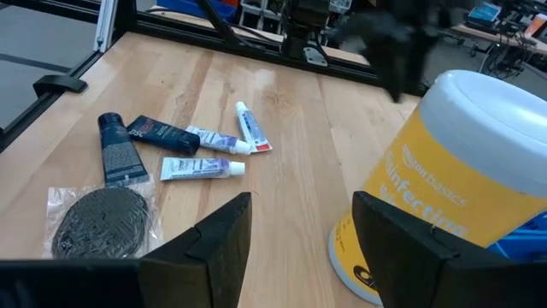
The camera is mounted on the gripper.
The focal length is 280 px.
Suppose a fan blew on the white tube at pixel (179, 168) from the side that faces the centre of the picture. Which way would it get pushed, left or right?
left
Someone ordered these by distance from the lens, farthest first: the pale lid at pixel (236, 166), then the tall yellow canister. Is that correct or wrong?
correct
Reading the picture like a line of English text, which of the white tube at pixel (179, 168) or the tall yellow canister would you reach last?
the tall yellow canister
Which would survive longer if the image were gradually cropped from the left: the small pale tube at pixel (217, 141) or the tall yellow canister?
the tall yellow canister
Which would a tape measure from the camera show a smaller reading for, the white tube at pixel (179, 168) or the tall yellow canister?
the tall yellow canister
